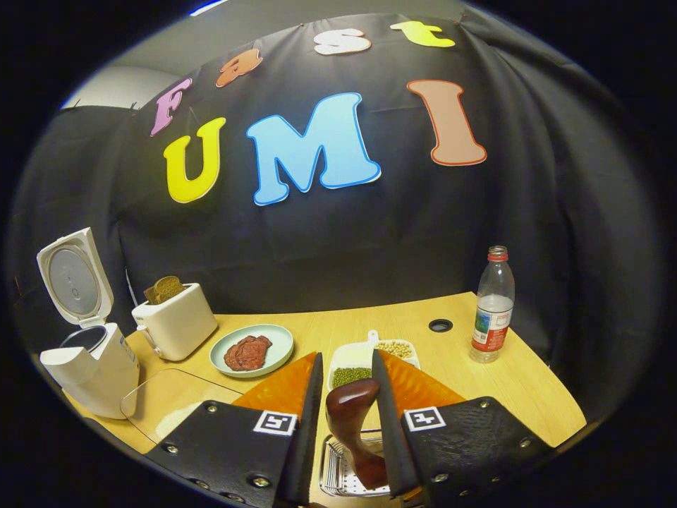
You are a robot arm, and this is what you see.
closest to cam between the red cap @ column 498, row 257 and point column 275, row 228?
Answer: red cap @ column 498, row 257
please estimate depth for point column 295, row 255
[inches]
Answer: 23.3
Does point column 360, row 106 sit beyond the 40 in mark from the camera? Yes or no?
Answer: no
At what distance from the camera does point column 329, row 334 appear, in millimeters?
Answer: 503
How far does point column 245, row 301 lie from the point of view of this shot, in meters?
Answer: 0.668
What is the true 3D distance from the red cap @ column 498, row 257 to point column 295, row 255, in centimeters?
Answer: 47.5
